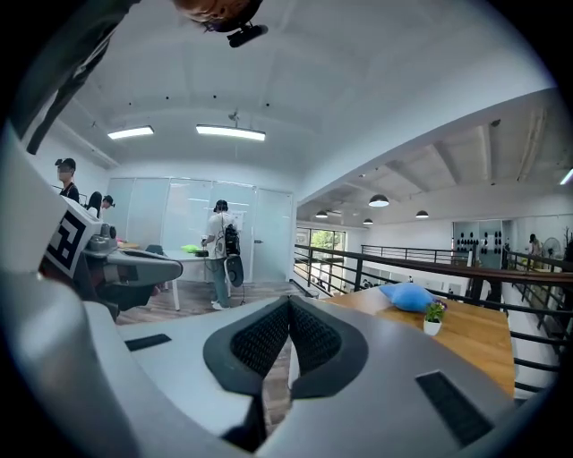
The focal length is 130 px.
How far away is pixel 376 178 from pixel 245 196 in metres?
4.708

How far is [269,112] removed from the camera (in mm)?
2282

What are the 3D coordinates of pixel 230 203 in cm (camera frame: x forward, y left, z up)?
(307.1, 141.9, 66.3)

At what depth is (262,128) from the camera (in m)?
2.658

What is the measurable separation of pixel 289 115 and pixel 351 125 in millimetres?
1442

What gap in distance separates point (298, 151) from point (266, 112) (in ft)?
4.754

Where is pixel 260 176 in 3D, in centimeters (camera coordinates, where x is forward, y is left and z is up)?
(332.6, 73.8, 141.2)

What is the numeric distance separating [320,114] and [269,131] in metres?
1.205

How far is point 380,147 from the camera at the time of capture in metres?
1.285

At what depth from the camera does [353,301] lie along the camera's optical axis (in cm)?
78.2

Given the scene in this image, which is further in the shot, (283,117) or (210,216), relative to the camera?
(210,216)

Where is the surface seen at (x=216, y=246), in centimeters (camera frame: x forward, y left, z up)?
(181.5, 106.2, -22.5)

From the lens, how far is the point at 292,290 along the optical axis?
2.920m

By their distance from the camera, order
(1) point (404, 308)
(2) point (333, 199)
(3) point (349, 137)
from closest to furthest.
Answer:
(1) point (404, 308) < (3) point (349, 137) < (2) point (333, 199)

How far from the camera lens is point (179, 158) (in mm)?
2643

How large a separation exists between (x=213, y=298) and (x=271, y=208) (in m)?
2.406

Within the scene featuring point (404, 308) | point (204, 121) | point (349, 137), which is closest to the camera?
point (404, 308)

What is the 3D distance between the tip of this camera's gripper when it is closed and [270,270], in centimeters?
344.0

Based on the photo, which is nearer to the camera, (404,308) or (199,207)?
(404,308)

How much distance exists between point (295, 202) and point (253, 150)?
1822 millimetres

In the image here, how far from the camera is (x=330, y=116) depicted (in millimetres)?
2291

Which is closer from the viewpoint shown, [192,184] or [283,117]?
[283,117]

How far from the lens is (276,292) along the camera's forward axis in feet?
9.035

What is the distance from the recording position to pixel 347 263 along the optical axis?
775.8cm

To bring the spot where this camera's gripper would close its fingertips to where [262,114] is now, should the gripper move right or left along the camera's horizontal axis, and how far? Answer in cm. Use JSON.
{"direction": "left", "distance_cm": 54.7}

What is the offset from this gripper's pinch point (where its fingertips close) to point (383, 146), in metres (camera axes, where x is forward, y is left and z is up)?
(1.128, -1.105, 1.043)

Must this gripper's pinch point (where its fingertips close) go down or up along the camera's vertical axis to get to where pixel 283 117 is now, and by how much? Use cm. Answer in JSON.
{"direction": "up", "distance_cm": 248.1}
